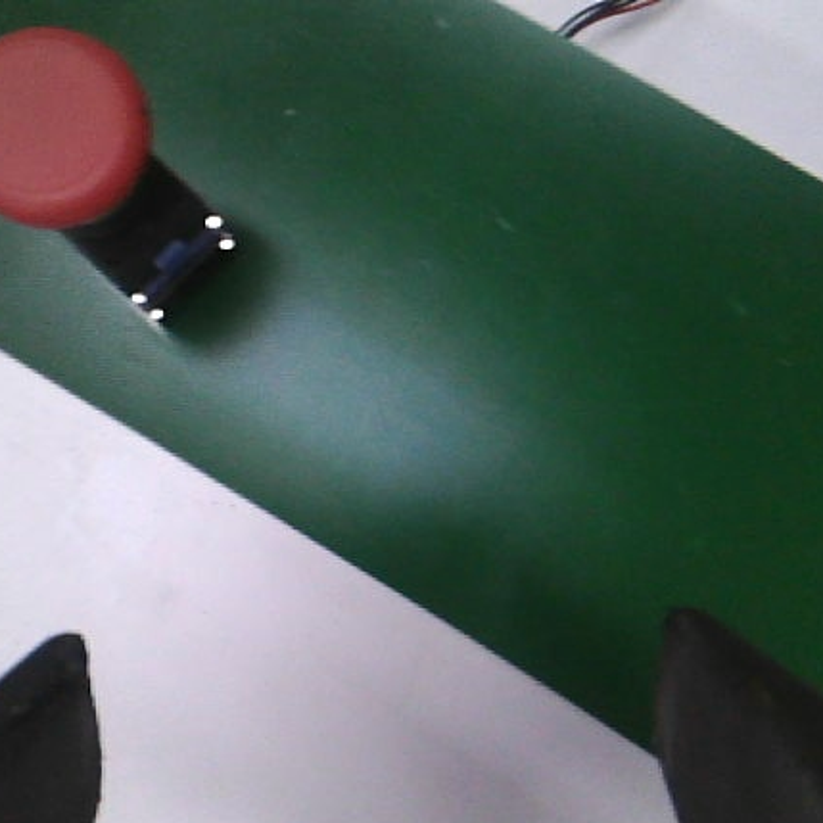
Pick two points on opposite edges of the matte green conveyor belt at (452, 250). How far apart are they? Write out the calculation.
Real span ≈ 14.5 cm
Endpoints: (300, 526), (567, 44)
Span in pixels = √((567 - 300)² + (526 - 44)²) = 551 px
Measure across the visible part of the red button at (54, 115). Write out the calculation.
Real span ≈ 3.2 cm
Endpoints: (5, 214), (93, 39)
Span in pixels = √((93 - 5)² + (214 - 39)²) = 196 px
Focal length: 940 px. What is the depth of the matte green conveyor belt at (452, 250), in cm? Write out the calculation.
Distance = focal length · real span / span in pixels = 940 · 14.5 / 551 = 24.7 cm
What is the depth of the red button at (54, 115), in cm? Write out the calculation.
Distance = focal length · real span / span in pixels = 940 · 3.2 / 196 = 15.3 cm
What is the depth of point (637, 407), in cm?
24.3
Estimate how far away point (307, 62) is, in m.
0.255
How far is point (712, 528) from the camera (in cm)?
24.0
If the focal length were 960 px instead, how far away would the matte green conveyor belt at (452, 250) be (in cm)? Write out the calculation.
Distance = focal length · real span / span in pixels = 960 · 14.5 / 551 = 25.3 cm
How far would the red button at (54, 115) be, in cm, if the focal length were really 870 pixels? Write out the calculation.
Distance = focal length · real span / span in pixels = 870 · 3.2 / 196 = 14.2 cm
